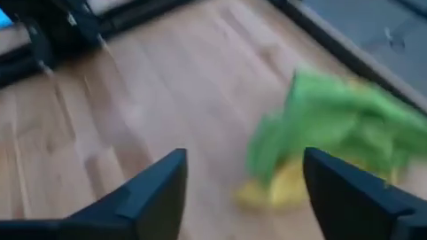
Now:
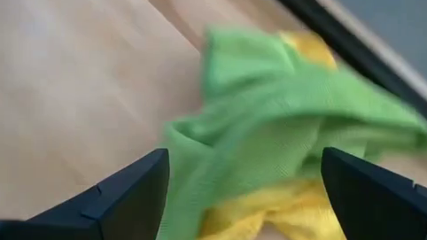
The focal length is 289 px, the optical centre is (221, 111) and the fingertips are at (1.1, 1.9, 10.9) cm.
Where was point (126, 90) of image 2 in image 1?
[237, 101]
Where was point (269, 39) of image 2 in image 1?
[332, 75]
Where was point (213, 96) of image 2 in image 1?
[293, 102]
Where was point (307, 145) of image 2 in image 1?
[348, 127]
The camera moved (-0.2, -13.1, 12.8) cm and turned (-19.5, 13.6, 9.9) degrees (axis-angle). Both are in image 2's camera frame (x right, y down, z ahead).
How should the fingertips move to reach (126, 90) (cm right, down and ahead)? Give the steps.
In image 1: (237, 101)
Lens distortion: small
Without the rotation = (237, 101) rotated by (19.5, -13.6, -9.9) degrees = (155, 0)
Disparity in y = 0 − 90 = -90 px
Pixels from centre = 0 − 111 = -111 px
Depth = (focal length × move down − pixels from centre × move ahead) / disparity = (289 × (-13.1) − (-111) × 12.8) / (-90) = (-3785.9 − (-1420.8)) / (-90) = -2365.1 / (-90) = 26.3 cm
Right of the camera = (x − centre x) × depth / focal length = (126 − 221) × 26.3 / 289 = -8.6 cm
Down from the camera = (y − centre y) × depth / focal length = (90 − 111) × 26.3 / 289 = -1.9 cm
Offset = (right, down, depth) − fingertips = (-8.6, -1.9, 26.3) − (1.1, 1.9, 10.9) = (-9.7, -3.8, 15.4) cm
Would the fingertips close on that exact spot? no
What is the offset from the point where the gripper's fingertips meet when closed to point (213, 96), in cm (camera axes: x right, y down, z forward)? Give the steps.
In image 1: (293, 102)
Lens distortion: small
Without the rotation = (293, 102) rotated by (19.5, -13.6, -9.9) degrees = (214, -7)
Disparity in y = -7 − 96 = -103 px
Pixels from centre = -7 − 111 = -118 px
Depth = (focal length × move down − pixels from centre × move ahead) / disparity = (289 × (-13.1) − (-118) × 12.8) / (-103) = (-3785.9 − (-1510.4)) / (-103) = -2275.5 / (-103) = 22.1 cm
Right of the camera = (x − centre x) × depth / focal length = (213 − 221) × 22.1 / 289 = -0.6 cm
Down from the camera = (y − centre y) × depth / focal length = (96 − 111) × 22.1 / 289 = -1.1 cm
Offset = (right, down, depth) − fingertips = (-0.6, -1.1, 22.1) − (1.1, 1.9, 10.9) = (-1.7, -3.0, 11.2) cm
Would the fingertips close on that exact spot? no
